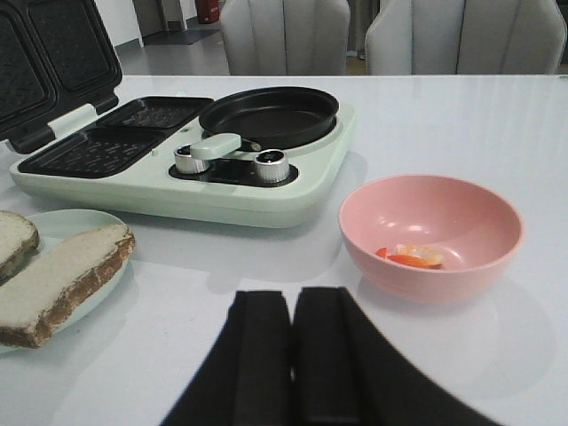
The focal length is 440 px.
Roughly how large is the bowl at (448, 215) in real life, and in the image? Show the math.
Physical size ≈ 12.0 cm
Opposite edges: (343, 238), (521, 238)
Size in the image = 521 - 343 = 178 px
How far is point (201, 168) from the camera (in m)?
0.425
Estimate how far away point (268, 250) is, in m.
0.412
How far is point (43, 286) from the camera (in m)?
0.330
